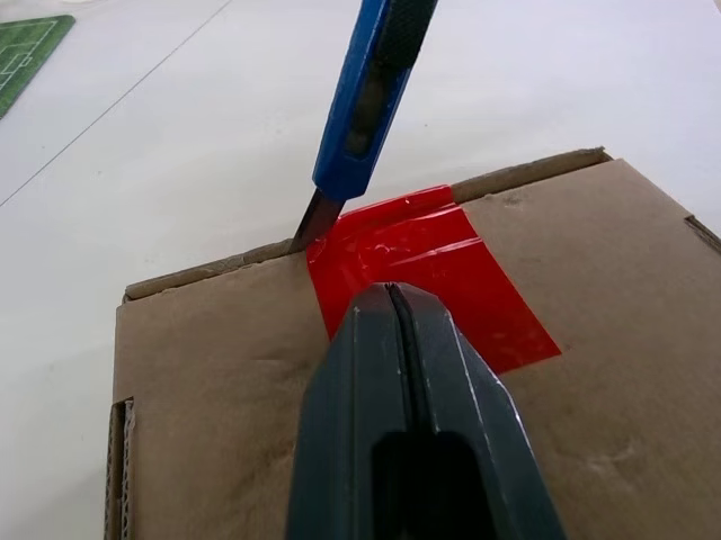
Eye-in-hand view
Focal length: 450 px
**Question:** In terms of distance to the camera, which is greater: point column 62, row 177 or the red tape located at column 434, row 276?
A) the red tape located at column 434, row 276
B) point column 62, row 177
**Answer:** B) point column 62, row 177

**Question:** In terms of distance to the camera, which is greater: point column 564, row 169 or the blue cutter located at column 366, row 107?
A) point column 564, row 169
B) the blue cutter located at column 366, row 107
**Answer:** A) point column 564, row 169

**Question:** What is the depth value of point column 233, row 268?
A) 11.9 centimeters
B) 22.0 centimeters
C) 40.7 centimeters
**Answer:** A) 11.9 centimeters

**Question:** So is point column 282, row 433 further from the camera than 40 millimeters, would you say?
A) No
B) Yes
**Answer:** B) Yes

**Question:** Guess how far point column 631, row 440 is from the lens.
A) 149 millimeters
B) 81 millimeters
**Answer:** B) 81 millimeters

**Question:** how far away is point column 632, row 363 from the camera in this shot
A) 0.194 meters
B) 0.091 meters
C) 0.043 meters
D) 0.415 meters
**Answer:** B) 0.091 meters

